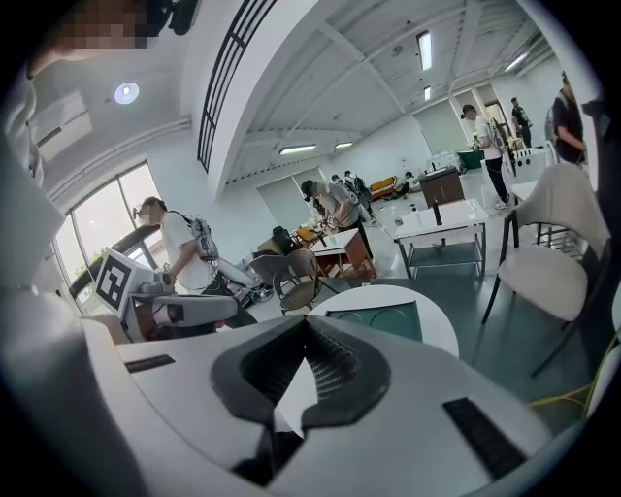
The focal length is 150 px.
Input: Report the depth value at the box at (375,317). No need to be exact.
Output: 0.3 metres.
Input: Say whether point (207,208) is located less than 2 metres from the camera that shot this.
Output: No.
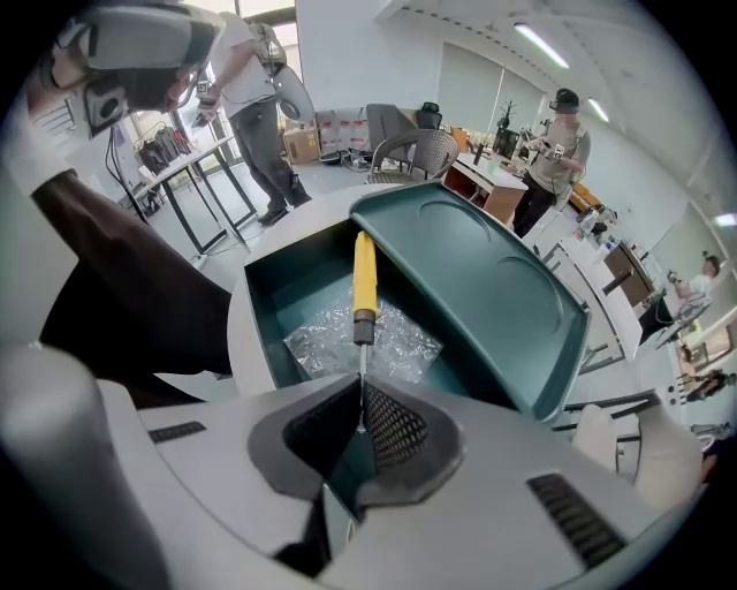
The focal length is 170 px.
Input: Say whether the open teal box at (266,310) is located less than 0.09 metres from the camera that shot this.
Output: No.
